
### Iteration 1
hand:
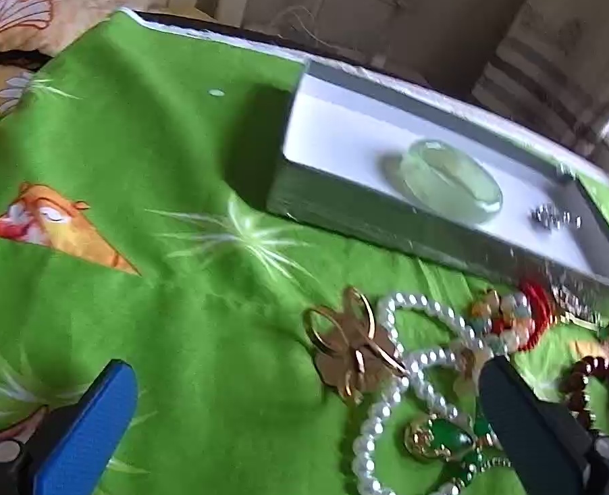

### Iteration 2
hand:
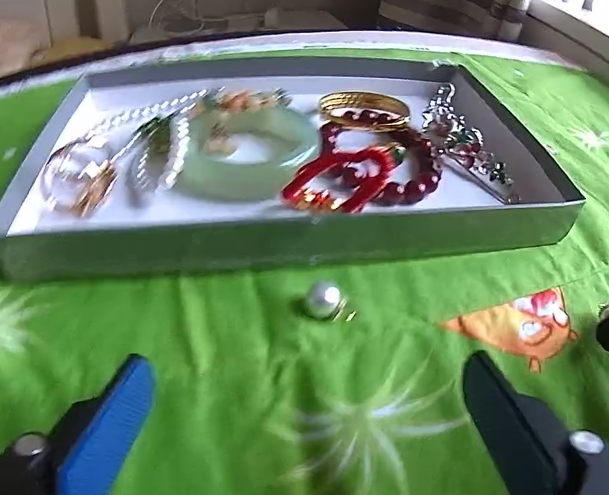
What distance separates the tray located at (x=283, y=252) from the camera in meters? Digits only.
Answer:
0.171
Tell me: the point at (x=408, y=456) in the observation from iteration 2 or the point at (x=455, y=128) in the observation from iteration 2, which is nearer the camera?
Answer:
point at (x=408, y=456) in the observation from iteration 2
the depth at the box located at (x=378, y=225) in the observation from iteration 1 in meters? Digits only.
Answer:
0.208
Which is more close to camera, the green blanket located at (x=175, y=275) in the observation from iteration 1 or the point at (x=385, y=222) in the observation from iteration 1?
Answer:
green blanket located at (x=175, y=275) in the observation from iteration 1
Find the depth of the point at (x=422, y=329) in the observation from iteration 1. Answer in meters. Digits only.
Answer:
0.186
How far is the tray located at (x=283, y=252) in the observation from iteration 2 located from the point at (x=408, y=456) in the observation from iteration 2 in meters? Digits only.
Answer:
0.094
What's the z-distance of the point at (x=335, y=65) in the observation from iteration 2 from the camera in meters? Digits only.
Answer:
0.285
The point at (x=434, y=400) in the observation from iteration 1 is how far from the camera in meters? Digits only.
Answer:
0.154
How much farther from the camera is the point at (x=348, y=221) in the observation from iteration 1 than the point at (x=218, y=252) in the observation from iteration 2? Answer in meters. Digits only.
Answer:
0.043
